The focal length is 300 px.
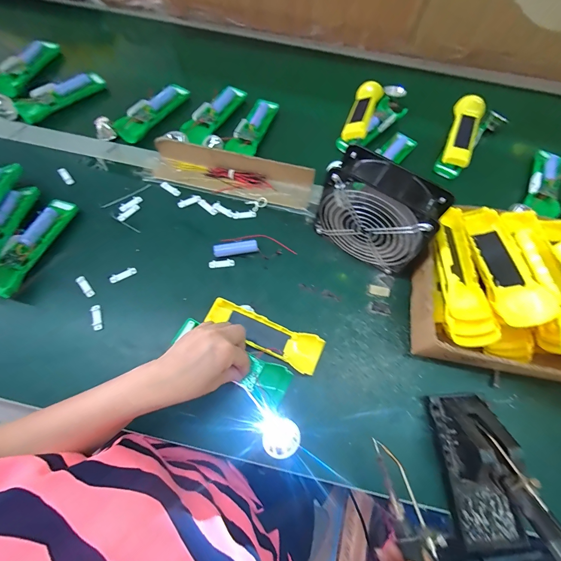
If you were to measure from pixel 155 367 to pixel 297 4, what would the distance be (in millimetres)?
798

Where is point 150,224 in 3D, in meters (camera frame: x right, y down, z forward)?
(-0.218, -0.094, 0.499)

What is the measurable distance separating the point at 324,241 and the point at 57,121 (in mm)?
596

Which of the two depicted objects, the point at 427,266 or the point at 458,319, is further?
the point at 427,266

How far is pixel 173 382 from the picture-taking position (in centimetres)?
29.1

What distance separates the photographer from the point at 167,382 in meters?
0.290

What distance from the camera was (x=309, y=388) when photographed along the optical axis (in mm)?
402

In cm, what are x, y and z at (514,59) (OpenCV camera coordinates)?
(53.5, -50.6, 68.2)

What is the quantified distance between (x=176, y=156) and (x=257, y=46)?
434 mm

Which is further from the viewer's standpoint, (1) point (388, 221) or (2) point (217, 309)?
(2) point (217, 309)

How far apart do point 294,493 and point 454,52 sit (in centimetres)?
96.1

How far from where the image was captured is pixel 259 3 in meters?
0.664

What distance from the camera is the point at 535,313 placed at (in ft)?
1.081

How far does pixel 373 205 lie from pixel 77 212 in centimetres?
46.8

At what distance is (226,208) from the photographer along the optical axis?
0.505 meters

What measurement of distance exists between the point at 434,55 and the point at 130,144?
0.719 meters

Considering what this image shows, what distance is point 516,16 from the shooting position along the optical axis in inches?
24.15

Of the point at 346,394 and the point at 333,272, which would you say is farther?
the point at 333,272

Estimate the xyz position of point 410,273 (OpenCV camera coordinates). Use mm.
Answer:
(202, -10, 465)

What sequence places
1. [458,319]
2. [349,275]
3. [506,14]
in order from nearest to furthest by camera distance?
[458,319]
[349,275]
[506,14]

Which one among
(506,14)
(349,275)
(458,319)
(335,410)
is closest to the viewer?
(458,319)

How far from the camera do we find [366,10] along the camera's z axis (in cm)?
66.1

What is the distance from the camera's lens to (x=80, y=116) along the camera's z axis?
2.051 ft
